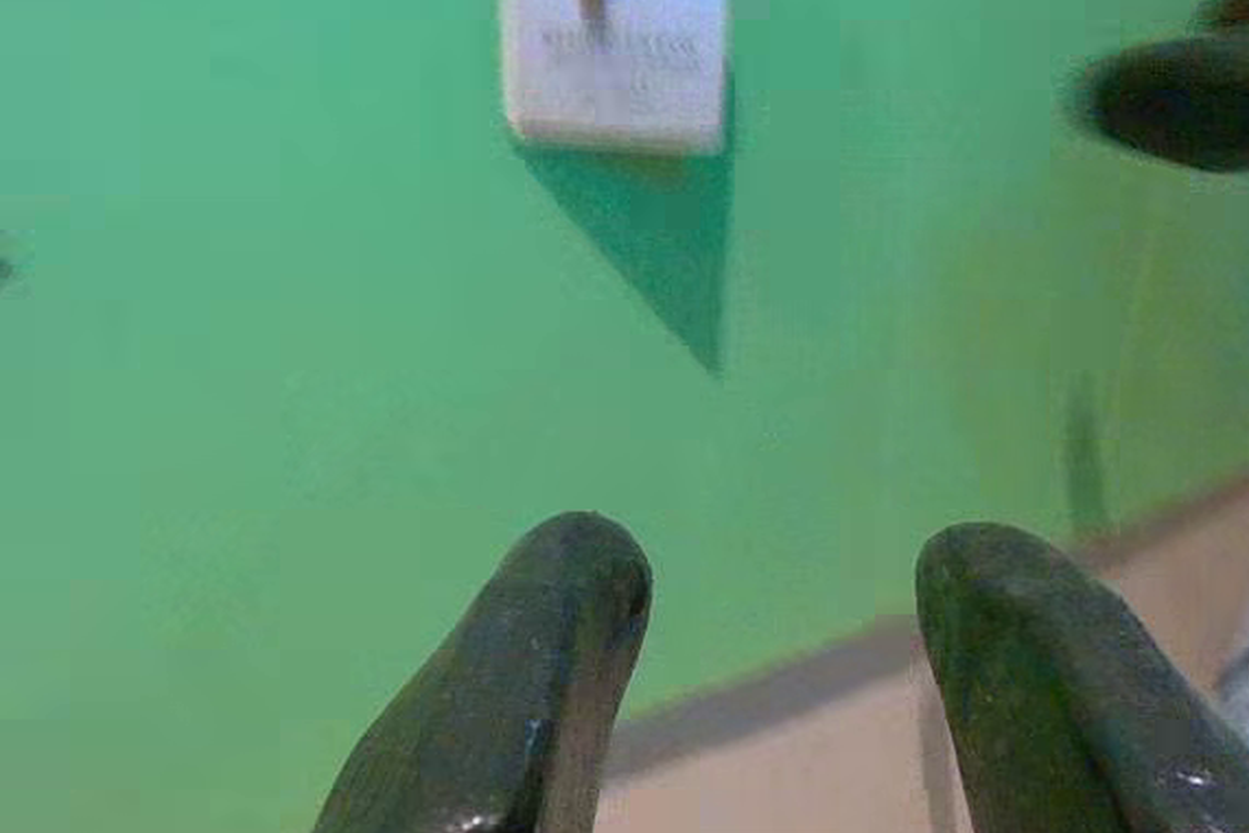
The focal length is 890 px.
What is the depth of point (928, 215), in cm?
27.4
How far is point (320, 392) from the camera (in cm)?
21.5
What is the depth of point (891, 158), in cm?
26.0
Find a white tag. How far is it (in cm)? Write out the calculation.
Position in the image: (628, 79)
Endpoints: (504, 51), (725, 51)
Size in the image = 725 - 504 = 221 px
Actual size ≈ 4.9 cm
Distance = focal length × actual size / size in the image = 890 × 4.9 / 221 = 19.7 cm
